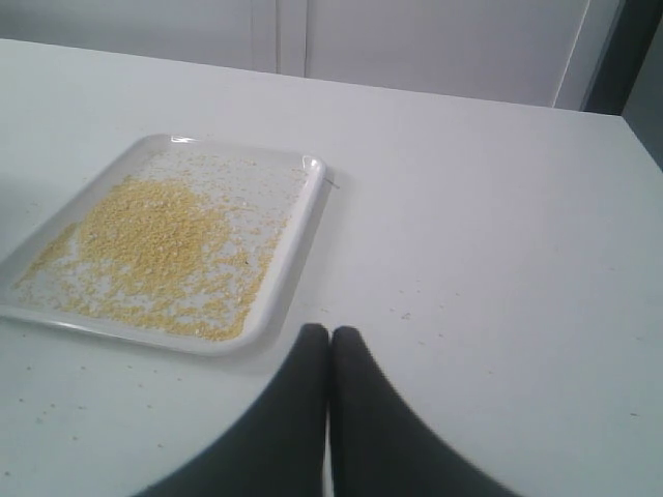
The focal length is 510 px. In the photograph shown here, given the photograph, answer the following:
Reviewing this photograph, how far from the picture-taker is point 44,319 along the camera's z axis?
339 mm

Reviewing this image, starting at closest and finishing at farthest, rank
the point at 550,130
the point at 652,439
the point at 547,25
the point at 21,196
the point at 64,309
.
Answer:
the point at 652,439
the point at 64,309
the point at 21,196
the point at 550,130
the point at 547,25

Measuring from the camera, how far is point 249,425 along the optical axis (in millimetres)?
76

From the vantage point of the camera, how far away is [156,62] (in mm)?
724

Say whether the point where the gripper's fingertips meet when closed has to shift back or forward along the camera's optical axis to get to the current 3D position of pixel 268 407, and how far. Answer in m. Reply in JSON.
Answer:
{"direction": "back", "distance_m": 0.040}

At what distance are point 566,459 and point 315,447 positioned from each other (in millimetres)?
261

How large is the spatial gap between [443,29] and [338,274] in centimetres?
55.0

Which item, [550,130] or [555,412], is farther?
[550,130]

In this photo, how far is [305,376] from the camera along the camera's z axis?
3.61 inches

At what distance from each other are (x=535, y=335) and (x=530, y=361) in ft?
0.08

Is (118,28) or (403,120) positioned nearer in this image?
(403,120)

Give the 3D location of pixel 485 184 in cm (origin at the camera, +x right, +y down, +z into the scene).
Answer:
(15.0, -4.0, 49.7)

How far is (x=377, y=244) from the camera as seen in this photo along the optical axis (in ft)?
1.37

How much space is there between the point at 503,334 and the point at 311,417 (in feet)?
0.97

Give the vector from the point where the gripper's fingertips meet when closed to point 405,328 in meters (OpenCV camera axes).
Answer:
(0.049, 0.036, 0.227)

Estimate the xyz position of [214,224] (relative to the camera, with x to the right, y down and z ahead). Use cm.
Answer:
(-9.7, -0.1, 43.0)

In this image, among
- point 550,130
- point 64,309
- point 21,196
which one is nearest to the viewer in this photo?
point 64,309

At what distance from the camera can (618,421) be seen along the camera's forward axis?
0.29 m

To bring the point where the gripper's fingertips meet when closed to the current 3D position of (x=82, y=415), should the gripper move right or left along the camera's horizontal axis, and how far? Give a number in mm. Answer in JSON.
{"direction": "left", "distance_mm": 140}

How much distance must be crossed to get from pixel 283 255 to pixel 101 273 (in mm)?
134

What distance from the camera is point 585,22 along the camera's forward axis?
75.4cm

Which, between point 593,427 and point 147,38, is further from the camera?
point 147,38

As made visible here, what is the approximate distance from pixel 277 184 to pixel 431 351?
0.22 m

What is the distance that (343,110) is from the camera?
624mm

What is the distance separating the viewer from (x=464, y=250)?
1.364ft

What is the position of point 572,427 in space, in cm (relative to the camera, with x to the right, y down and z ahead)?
(13.7, 11.4, 29.2)

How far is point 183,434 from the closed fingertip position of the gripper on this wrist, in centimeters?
19.7
